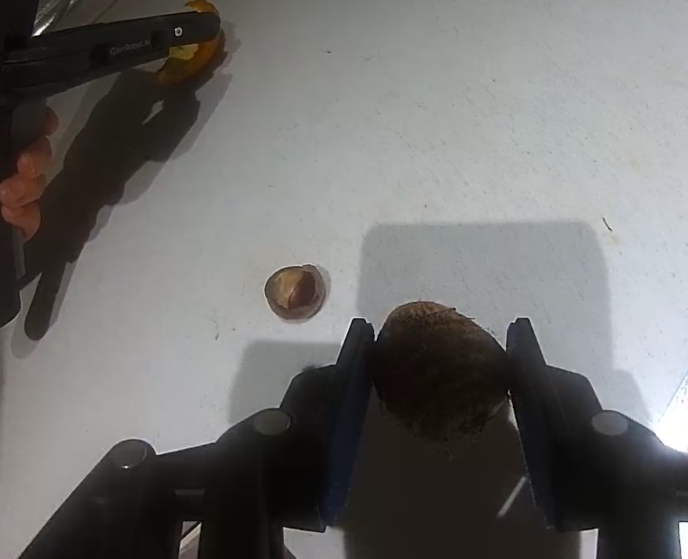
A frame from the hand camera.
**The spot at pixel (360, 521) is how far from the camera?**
about 0.163 m

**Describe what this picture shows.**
A black gripper holds a rough, round brown object over a pale surface with a small brown shell-like piece on it, while a hand at the left holds another black tool near something orange.

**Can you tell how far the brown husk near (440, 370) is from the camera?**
about 0.110 m

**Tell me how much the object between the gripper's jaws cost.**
I can't tell its price from the photo.

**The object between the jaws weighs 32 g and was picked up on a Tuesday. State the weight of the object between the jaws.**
32 g

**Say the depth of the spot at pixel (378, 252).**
about 0.201 m

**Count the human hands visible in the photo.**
One hand

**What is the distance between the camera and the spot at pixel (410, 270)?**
about 0.193 m

